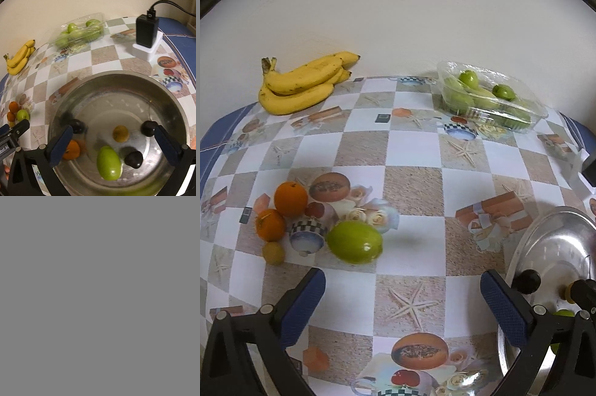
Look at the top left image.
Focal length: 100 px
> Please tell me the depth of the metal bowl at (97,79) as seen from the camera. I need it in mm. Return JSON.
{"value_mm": 168}
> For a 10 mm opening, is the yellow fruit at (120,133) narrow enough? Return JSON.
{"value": false}
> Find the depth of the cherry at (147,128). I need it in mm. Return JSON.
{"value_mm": 138}
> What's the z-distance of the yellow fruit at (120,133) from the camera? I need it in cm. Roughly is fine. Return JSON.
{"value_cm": 14}
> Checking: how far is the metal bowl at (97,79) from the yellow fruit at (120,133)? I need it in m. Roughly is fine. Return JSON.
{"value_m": 0.10}
